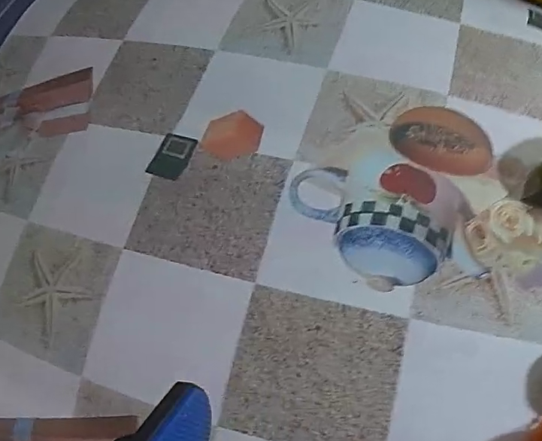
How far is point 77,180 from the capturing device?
0.763ft

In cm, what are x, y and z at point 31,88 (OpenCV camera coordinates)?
(-16.5, -8.6, 27.0)

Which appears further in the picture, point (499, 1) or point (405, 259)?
point (499, 1)

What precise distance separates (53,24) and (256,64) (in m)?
0.17

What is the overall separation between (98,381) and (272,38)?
0.20 metres

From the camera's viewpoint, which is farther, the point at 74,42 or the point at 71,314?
the point at 74,42

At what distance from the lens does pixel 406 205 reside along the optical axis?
0.667 ft

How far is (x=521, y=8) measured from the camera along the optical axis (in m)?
0.26

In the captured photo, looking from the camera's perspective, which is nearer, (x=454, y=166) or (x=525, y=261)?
(x=525, y=261)

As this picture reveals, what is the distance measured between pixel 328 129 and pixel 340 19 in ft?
0.28

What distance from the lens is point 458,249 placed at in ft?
0.63

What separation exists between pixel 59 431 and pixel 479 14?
0.33m

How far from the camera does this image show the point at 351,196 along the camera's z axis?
20.8 cm

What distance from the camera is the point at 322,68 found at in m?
0.24

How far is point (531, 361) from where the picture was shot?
165 millimetres

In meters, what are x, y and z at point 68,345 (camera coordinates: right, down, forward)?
(-0.097, 0.054, 0.195)

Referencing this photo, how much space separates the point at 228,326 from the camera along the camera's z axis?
19.0 cm

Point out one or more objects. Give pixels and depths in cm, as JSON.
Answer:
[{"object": "worktop", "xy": [316, 361], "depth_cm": 17.9}]
